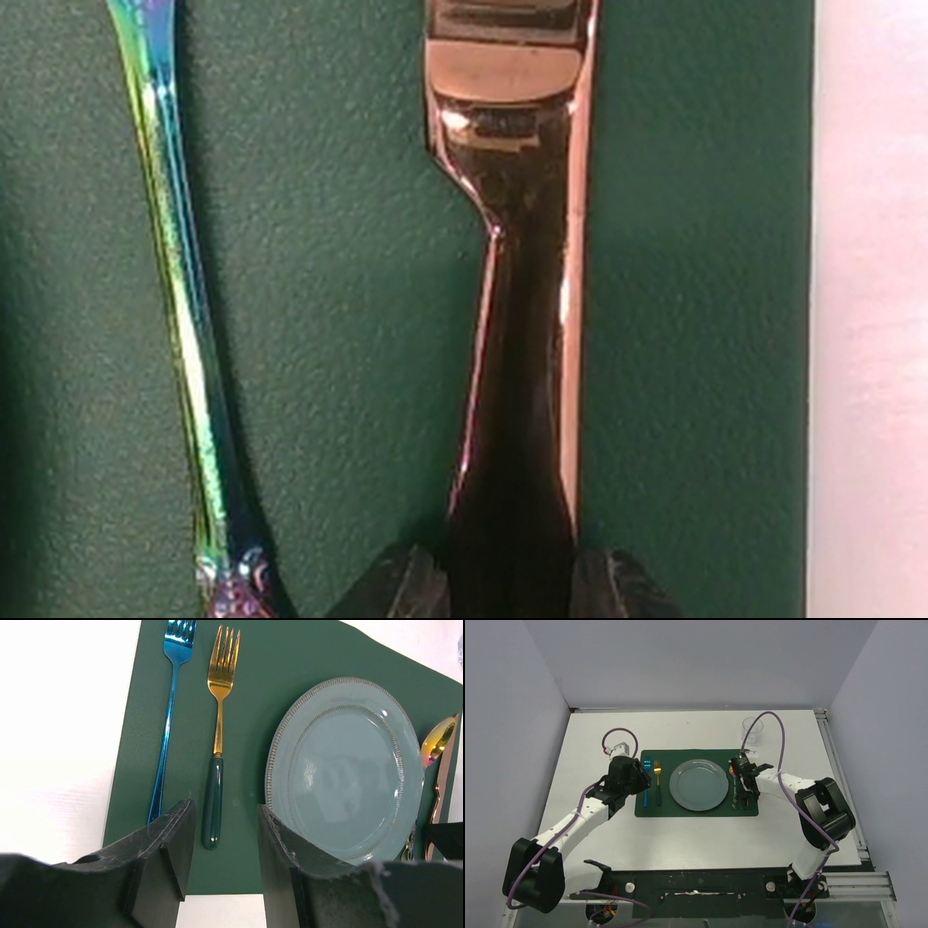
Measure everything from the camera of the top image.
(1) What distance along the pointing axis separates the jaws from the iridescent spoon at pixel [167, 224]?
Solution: 0.9 inches
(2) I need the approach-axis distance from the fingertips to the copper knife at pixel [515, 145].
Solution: 1.1 inches
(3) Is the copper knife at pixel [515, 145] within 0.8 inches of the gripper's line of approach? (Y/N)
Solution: N
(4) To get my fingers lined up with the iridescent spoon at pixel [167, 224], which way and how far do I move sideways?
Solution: left 1.6 inches
